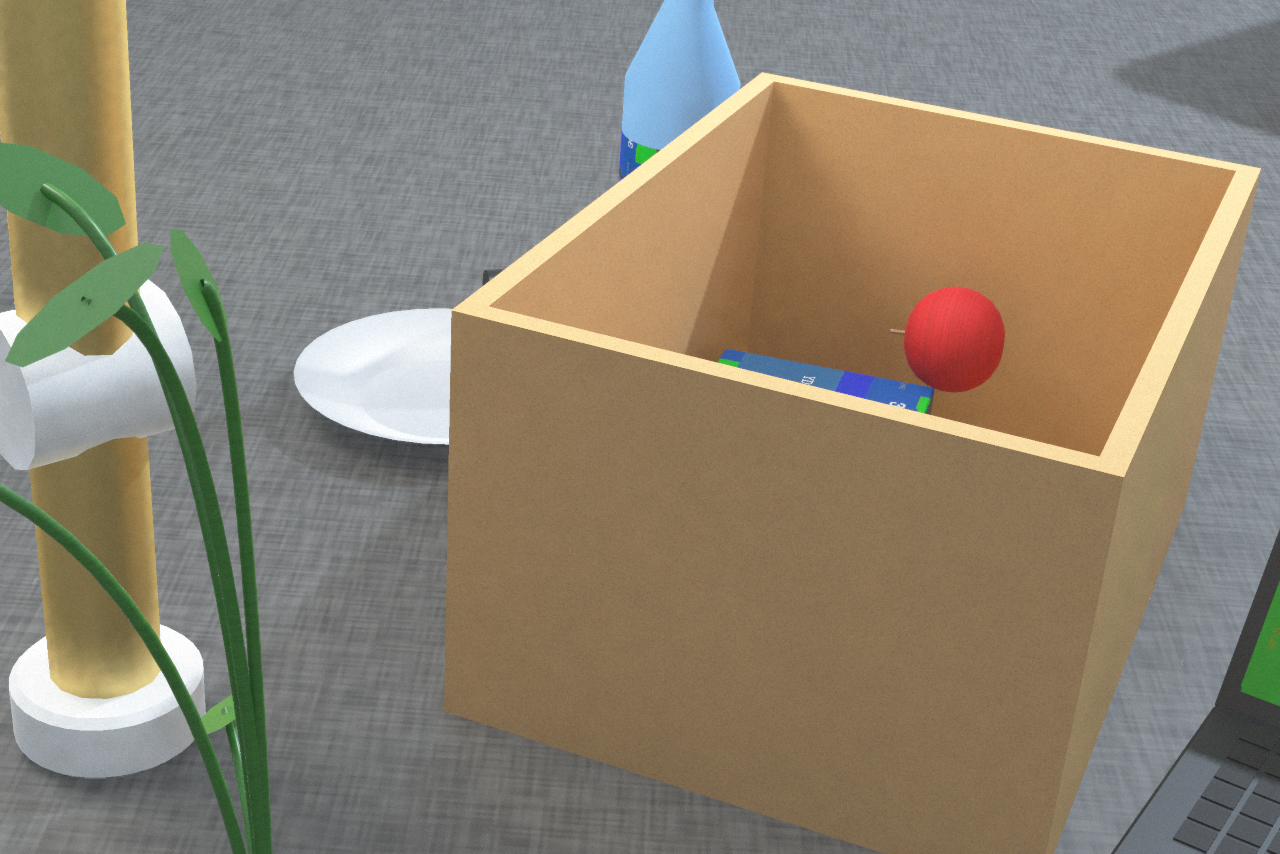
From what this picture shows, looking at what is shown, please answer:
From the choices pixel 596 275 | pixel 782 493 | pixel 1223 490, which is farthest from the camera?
pixel 1223 490

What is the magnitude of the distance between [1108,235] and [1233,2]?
1.238 meters

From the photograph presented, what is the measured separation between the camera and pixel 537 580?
2.988 feet

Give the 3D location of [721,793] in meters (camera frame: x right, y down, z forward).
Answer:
(0.038, 0.173, 0.920)

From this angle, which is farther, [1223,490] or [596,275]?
[1223,490]

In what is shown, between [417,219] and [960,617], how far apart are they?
2.627 ft

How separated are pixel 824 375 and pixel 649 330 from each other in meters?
0.128

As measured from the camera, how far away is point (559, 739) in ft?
3.107

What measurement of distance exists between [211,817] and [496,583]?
0.168 m

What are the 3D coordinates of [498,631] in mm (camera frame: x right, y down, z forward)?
(-68, 98, 934)

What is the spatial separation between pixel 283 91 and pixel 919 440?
110.8cm

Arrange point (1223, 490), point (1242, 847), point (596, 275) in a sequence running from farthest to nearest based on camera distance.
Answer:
point (1223, 490)
point (596, 275)
point (1242, 847)

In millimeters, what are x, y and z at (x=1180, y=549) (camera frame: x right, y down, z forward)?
(320, 72, 1153)

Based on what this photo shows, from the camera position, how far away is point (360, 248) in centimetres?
146.7

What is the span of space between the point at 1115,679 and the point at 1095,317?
252mm

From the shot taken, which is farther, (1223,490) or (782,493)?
(1223,490)

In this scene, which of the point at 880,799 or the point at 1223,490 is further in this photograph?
the point at 1223,490

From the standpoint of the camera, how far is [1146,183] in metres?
1.114

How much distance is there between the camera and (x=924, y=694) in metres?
0.850

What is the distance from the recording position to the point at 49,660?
2.984 ft

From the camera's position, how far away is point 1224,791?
3.056 ft

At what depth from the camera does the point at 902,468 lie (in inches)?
31.79

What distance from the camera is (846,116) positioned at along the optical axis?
1.171m
